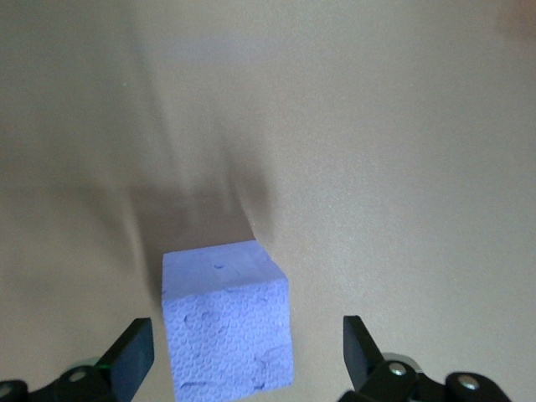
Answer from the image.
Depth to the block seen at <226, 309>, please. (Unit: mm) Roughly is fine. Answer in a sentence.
The block seen at <226, 309> appears at a camera distance of 151 mm.
